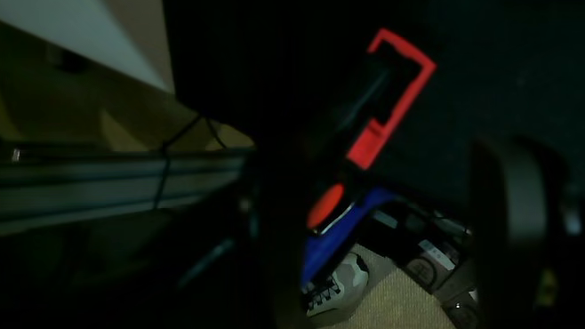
Q1. Tell me whether the surface at (157,130) is closer to the camera than the red clamp at pixel (368,144).
a) Yes b) No
A1. b)

Q2. If I'm looking through this camera, how far away is the surface at (135,117)?
a) 0.745 m b) 1.404 m
A2. b)

Q3. I'm trying to figure out if the surface at (580,89) or the surface at (346,164) is closer to the camera. Which?
a) the surface at (346,164) b) the surface at (580,89)
A3. b)

Q4. Estimate the distance that separates the red clamp at pixel (368,144) and the surface at (157,130).
a) 2.647 m b) 1.215 m
A4. b)

Q5. Estimate the camera's range to the surface at (100,126).
a) 0.502 m b) 0.861 m c) 1.479 m d) 2.539 m
A5. c)

Q6. At what distance from the camera does the surface at (546,65) appear?
a) 0.354 m b) 0.171 m
A6. b)

Q7. What is the depth value of the surface at (542,97)?
a) 0.173 m b) 0.101 m c) 0.059 m d) 0.034 m
A7. a)

